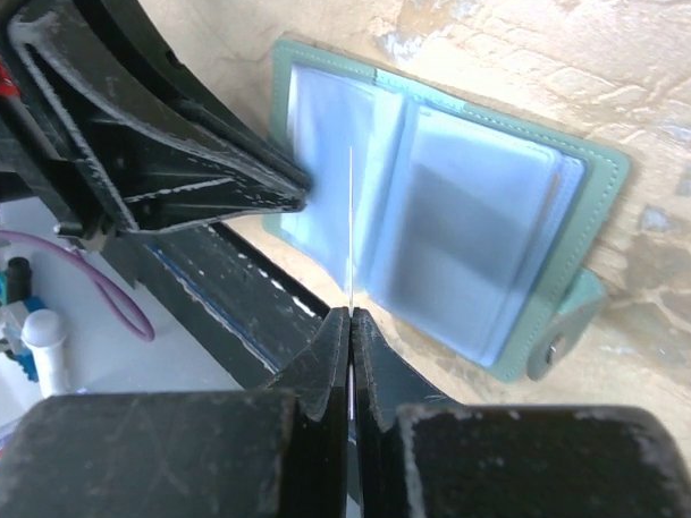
> How far away from the viewer does the surface at (497,124) sit? A rough figure will do.
From the look of it, the surface at (497,124) is 6 inches from the camera.
> distance from camera to the surface at (510,158)? A rough figure will do.
The image puts the surface at (510,158) at a depth of 6 inches.
> What's the distance to the surface at (516,177) from the camera position? A rough figure will do.
The distance from the camera to the surface at (516,177) is 6 inches.
